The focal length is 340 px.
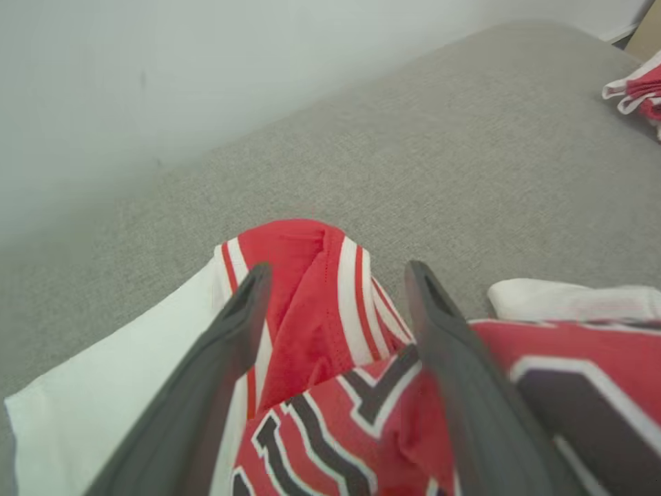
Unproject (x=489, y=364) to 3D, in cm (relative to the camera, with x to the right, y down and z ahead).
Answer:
(3.4, 2.5, 6.8)

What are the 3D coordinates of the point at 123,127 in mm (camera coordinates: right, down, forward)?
(-213, -125, 346)

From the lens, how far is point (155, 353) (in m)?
0.162

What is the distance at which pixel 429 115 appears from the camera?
10.80 inches

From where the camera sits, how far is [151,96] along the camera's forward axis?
0.343m

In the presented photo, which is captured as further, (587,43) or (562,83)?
(587,43)

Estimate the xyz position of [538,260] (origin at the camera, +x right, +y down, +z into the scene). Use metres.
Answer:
(0.125, 0.008, 0.196)

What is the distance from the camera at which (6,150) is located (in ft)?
0.971

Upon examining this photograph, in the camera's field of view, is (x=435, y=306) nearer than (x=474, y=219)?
Yes

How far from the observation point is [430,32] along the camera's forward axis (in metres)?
0.508

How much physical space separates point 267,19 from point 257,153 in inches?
8.06

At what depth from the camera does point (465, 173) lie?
0.235 metres

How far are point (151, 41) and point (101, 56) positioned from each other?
46 millimetres

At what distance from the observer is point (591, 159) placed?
0.814 feet

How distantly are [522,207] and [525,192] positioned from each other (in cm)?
1.5

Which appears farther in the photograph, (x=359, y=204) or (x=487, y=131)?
(x=487, y=131)

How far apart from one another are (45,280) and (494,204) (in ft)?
0.921

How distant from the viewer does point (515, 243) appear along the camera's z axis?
202mm

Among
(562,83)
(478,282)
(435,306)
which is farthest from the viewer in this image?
(562,83)

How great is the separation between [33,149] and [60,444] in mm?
294

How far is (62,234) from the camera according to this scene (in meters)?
0.211

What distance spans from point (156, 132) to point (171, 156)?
1.40 inches

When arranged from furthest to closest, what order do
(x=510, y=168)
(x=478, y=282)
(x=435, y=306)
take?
(x=510, y=168) > (x=478, y=282) > (x=435, y=306)
